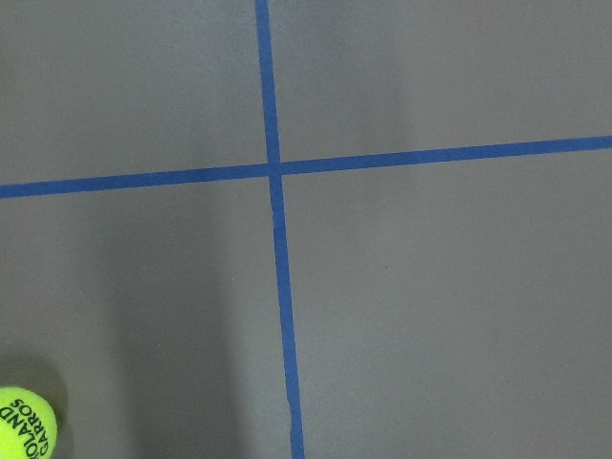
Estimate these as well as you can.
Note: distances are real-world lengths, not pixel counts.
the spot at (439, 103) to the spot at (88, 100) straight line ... 10.8 in.
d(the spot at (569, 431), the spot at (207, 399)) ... 11.5 in.
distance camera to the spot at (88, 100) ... 13.4 in.
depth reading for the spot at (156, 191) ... 13.5 in.
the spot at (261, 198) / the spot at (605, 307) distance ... 11.4 in.
